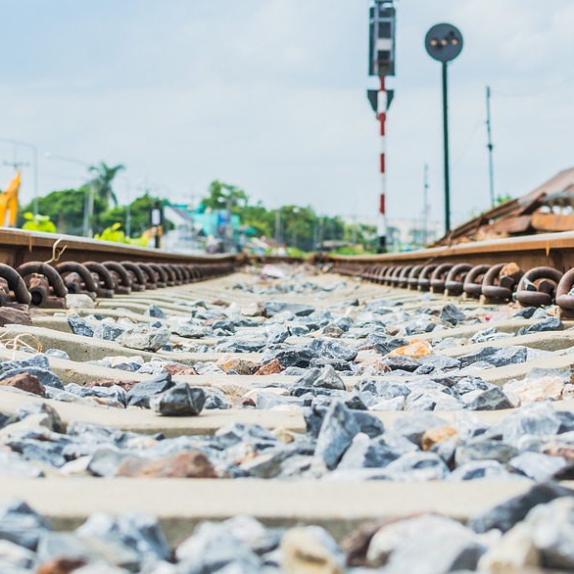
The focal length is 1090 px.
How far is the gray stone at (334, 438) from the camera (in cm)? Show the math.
Endpoints: (350, 409), (317, 458)
Real size ≈ 11.8 cm
Size in the image = √((350 − 317)² + (458 − 409)²) = 59 px
Depth = focal length × real size / size in the image = 1090 × 11.8 / 59 = 218.0 cm
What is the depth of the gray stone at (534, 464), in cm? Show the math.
Endpoints: (509, 461), (559, 470)
Real size ≈ 8.9 cm
Size in the image = √((559 − 509)² + (470 − 461)²) = 51 px
Depth = focal length × real size / size in the image = 1090 × 8.9 / 51 = 190.2 cm
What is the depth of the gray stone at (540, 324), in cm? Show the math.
Endpoints: (518, 331), (563, 325)
Real size ≈ 19.4 cm
Size in the image = √((563 − 518)² + (331 − 325)²) = 45 px
Depth = focal length × real size / size in the image = 1090 × 19.4 / 45 = 469.9 cm
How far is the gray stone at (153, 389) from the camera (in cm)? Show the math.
Endpoints: (130, 405), (167, 372)
Real size ≈ 13.3 cm
Size in the image = √((167 − 130)² + (405 − 372)²) = 50 px
Depth = focal length × real size / size in the image = 1090 × 13.3 / 50 = 289.9 cm
